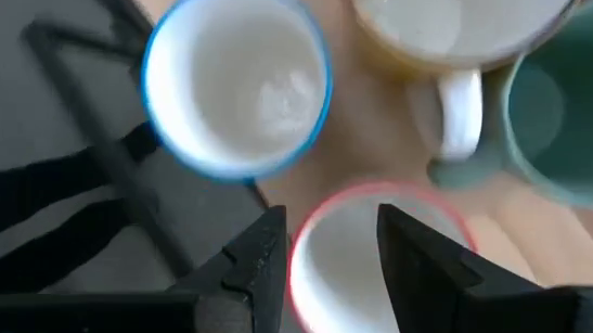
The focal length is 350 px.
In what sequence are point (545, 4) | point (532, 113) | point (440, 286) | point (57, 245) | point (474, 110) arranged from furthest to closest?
point (57, 245) > point (532, 113) > point (474, 110) > point (545, 4) > point (440, 286)

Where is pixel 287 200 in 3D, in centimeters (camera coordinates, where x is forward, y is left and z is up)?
(26.3, 0.6, -2.5)

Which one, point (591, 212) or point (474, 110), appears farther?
point (591, 212)

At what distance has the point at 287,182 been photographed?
0.860ft

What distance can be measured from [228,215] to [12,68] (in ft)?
3.18

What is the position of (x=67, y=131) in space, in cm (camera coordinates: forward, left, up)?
(127.1, 82.8, 12.6)

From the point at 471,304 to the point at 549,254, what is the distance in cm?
29.1

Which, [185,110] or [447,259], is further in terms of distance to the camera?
[185,110]

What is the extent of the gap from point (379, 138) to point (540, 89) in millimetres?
122

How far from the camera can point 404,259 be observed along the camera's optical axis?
8.3cm

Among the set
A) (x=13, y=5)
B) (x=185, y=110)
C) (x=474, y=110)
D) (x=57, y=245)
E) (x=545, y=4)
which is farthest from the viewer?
(x=13, y=5)

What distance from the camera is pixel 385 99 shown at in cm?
24.5

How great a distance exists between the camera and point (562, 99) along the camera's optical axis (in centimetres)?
24.6

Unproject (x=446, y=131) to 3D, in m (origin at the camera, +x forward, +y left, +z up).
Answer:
(0.153, -0.066, 0.015)

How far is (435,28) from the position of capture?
0.774 ft

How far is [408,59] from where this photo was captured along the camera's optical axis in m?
0.14

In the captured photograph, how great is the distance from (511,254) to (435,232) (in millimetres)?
254

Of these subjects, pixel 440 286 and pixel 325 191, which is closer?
pixel 440 286

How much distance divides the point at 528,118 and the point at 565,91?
0.095ft

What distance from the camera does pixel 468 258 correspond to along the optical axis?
0.07 metres

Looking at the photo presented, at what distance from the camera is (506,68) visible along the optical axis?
0.470ft

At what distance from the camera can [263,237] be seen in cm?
8.1

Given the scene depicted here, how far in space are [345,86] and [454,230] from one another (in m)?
0.14
